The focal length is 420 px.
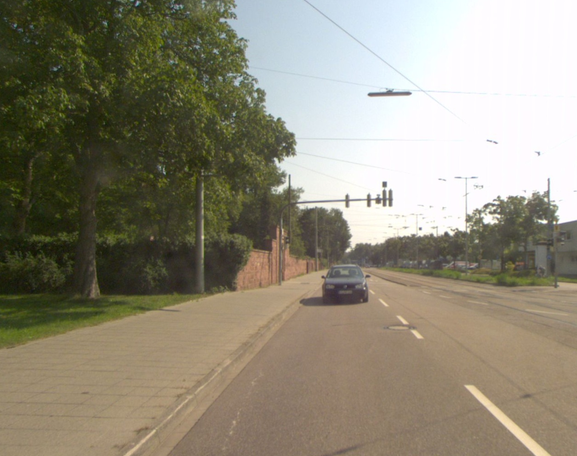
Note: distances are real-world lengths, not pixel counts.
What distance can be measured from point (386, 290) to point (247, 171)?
1203 cm

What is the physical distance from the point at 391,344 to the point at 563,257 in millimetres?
59242

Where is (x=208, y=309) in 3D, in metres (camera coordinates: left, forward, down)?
(2.37, 13.21, 2.55)

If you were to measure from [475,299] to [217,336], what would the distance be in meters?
12.5

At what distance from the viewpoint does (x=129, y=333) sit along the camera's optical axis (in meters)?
9.21

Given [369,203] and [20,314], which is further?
[369,203]

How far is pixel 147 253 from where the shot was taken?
62.3 feet

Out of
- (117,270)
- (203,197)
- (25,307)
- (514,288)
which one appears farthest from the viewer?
(514,288)

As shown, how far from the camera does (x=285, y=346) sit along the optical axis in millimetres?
8261

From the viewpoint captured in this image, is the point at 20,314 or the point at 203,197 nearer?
the point at 20,314

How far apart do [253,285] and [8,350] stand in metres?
14.5

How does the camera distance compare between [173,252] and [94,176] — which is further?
[173,252]

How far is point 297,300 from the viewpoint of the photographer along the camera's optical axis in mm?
16730

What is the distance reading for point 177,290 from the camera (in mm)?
18240

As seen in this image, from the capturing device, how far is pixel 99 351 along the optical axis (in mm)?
7420

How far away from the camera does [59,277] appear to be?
18043 millimetres

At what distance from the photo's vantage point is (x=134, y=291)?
1735 cm

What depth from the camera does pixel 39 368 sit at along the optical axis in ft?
20.9

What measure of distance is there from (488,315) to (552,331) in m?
2.66

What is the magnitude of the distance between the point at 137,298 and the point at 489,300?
547 inches

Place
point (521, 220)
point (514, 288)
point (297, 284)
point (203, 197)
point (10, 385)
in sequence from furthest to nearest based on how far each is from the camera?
point (521, 220) → point (297, 284) → point (514, 288) → point (203, 197) → point (10, 385)

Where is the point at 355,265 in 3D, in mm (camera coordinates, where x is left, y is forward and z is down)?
(-2946, 17475, 1623)

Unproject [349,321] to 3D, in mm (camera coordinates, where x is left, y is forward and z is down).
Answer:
(-1729, 11162, 2575)
